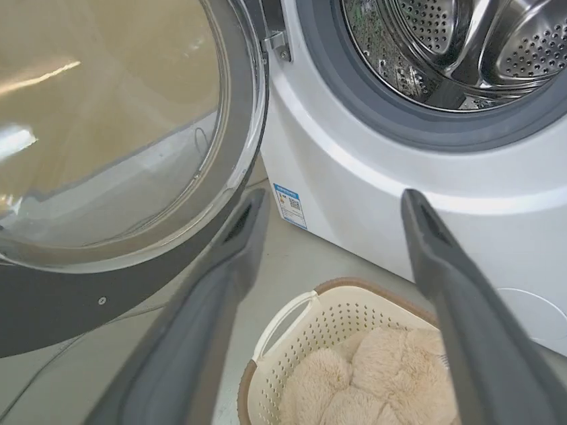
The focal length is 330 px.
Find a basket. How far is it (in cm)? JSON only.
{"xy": [349, 306], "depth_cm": 49.8}
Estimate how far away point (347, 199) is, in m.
0.564
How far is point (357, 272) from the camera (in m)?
0.656
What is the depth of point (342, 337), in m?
0.515
